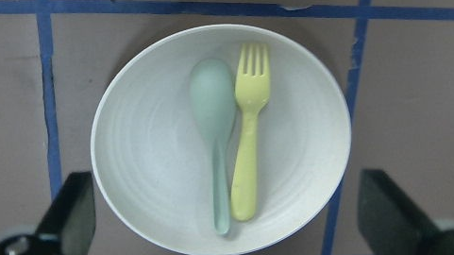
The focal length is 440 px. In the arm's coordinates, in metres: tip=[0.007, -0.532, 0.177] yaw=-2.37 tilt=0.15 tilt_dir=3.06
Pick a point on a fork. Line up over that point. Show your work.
Fork: at (252, 88)
Spot straight below the gripper: (190, 48)
Gap right in the image ≈ 0.046 m
Gap up in the image ≈ -0.029 m
Image right, in the arm's axes = (cos(yaw), sin(yaw)) = (cos(-2.37), sin(-2.37)) = (-0.717, -0.697)
Image up, in the arm's axes = (-sin(yaw), cos(yaw)) = (0.697, -0.717)
Move = gap right × image right + gap up × image up = 0.046 × (-0.717, -0.697) + (-0.029) × (0.697, -0.717) = (-0.053, -0.011) m
Goal = tip + move = (0.007, -0.532) + (-0.053, -0.011) = (-0.046, -0.543) m
Length of the move = √((-0.053)² + (-0.011)²) = 0.054 m
Lined up already (within 0.02 m)? 0.054 ≥ 0.02, so no
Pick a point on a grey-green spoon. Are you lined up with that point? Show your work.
Grey-green spoon: at (211, 80)
Spot straight below the gripper: (190, 48)
Gap right in the image ≈ 0.016 m
Gap up in the image ≈ -0.025 m
Image right, in the arm's axes = (cos(yaw), sin(yaw)) = (cos(-2.37), sin(-2.37)) = (-0.717, -0.697)
Image up, in the arm's axes = (-sin(yaw), cos(yaw)) = (0.697, -0.717)
Move = gap right × image right + gap up × image up = 0.016 × (-0.717, -0.697) + (-0.025) × (0.697, -0.717) = (-0.029, 0.007) m
Goal = tip + move = (0.007, -0.532) + (-0.029, 0.007) = (-0.022, -0.525) m
Length of the move = √((-0.029)² + 0.007²) = 0.030 m
Lined up (within 0.02 m)? 0.030 ≥ 0.02, so no
